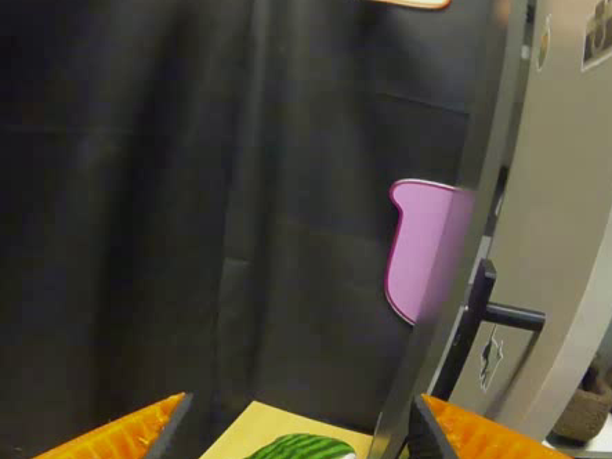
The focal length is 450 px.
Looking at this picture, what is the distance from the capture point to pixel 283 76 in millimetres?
705

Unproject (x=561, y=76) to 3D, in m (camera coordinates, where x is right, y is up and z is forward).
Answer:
(0.151, 0.100, 0.216)

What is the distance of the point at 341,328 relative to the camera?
2.564ft

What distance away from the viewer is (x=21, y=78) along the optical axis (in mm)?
318

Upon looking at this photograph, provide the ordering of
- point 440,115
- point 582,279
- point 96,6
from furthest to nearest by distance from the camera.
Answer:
point 440,115 > point 96,6 > point 582,279

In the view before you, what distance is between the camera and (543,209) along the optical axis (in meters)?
0.219

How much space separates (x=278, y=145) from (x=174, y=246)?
26.7 cm

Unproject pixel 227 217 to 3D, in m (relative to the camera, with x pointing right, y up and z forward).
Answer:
(-0.127, 0.021, 0.704)

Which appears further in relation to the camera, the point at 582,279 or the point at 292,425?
the point at 292,425

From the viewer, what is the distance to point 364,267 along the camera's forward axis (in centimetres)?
74.5

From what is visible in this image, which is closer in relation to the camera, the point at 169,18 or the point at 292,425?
the point at 169,18

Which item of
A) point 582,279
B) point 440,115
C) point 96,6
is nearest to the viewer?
point 582,279

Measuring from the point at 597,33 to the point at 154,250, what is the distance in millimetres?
535

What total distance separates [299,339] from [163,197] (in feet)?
1.371

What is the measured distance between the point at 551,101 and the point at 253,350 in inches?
28.45

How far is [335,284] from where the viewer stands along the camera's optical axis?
76.6cm

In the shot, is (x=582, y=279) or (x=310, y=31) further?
(x=310, y=31)

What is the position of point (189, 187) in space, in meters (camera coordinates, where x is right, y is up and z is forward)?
(-0.162, 0.066, 0.601)

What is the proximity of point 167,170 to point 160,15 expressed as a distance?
227 millimetres

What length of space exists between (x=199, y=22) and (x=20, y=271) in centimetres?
43.0

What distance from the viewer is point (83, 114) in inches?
15.82

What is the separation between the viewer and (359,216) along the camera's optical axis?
72.8cm

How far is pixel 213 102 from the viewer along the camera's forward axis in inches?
24.02
